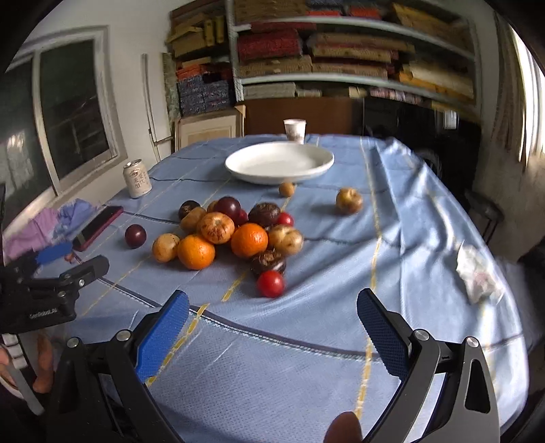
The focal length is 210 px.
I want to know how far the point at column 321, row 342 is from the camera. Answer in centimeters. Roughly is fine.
Roughly 16 cm
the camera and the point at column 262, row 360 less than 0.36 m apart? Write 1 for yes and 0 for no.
1
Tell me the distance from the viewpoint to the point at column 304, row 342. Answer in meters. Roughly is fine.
Roughly 0.16 m
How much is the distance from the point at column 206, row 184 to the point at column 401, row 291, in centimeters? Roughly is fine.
Roughly 44 cm
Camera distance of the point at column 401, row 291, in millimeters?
Roughly 199 mm
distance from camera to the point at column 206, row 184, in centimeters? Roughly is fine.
Roughly 46 cm
